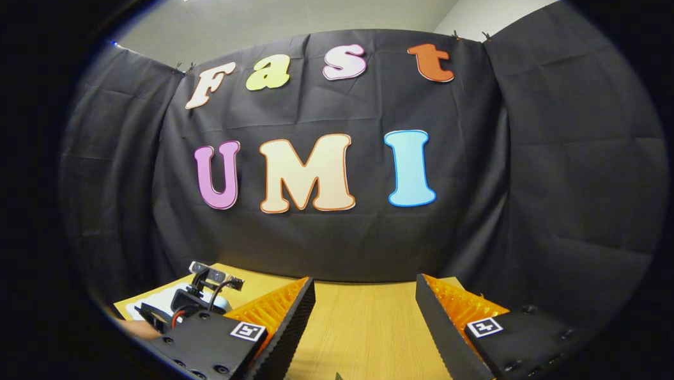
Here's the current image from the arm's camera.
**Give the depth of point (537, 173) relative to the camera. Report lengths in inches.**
Looking through the camera, point (537, 173) is about 18 in away.

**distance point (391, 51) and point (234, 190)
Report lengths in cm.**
The Euclidean distance from point (391, 51) to point (234, 190) measures 92 cm.

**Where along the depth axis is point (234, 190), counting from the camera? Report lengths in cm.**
The distance between the lens and point (234, 190) is 73 cm.

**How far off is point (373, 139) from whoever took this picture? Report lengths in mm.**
Point (373, 139) is at a depth of 689 mm.

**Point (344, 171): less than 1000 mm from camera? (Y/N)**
Y

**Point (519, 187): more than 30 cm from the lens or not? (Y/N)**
Y

